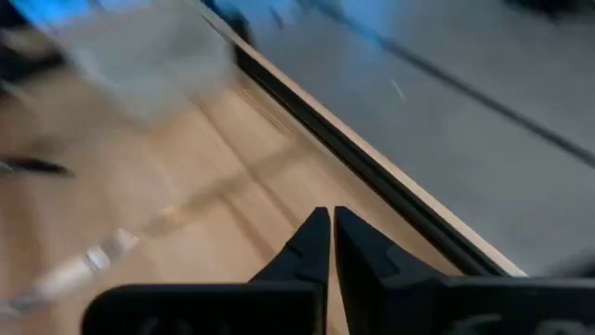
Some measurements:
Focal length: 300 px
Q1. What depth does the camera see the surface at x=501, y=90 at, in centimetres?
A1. I'd estimate 170.8 cm.

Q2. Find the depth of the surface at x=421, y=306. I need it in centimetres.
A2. Somewhere near 4.2 cm.

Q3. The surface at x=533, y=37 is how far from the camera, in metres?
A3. I'd say 1.981 m.

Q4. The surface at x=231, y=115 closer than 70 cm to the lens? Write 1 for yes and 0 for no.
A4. 1

